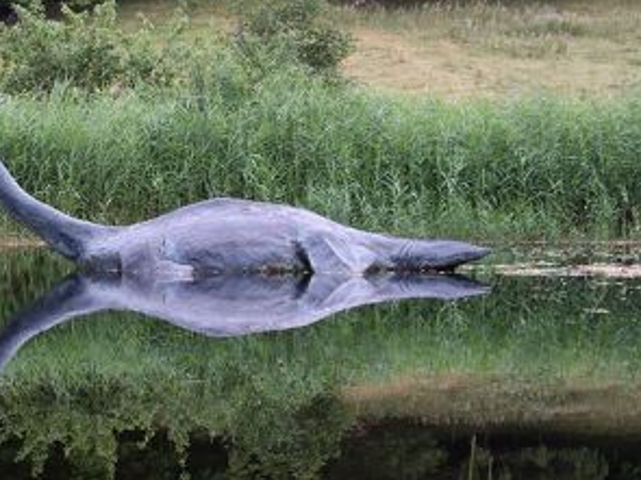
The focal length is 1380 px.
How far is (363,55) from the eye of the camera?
1566 inches

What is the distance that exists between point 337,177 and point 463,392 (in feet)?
25.3

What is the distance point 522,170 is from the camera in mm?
14852

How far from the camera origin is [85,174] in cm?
1468

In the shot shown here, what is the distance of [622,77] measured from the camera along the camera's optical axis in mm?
37233

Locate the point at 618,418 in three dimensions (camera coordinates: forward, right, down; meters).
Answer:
(6.38, 1.34, 0.81)

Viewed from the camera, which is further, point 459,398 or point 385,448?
point 459,398

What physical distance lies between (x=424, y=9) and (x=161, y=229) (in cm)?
3667

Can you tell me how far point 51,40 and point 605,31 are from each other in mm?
27229

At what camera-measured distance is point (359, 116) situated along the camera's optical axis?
1505 cm

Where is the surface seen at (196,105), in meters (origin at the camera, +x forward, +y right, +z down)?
(15.54, -1.39, -1.51)

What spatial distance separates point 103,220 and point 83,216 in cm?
24

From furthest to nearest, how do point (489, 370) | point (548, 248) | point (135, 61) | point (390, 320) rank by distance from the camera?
point (135, 61) > point (548, 248) > point (390, 320) > point (489, 370)

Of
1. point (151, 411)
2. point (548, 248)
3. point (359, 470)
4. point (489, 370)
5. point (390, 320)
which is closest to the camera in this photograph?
point (359, 470)

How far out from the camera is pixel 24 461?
18.0 ft

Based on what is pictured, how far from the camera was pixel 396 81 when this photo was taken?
36.2 m

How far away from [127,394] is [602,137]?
929 centimetres

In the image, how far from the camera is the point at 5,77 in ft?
66.1

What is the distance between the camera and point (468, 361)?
778 cm

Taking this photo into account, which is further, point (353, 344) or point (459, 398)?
point (353, 344)

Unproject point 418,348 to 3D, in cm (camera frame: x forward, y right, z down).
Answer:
(814, 57, 63)

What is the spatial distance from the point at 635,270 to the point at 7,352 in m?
6.19

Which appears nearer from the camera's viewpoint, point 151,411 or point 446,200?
point 151,411
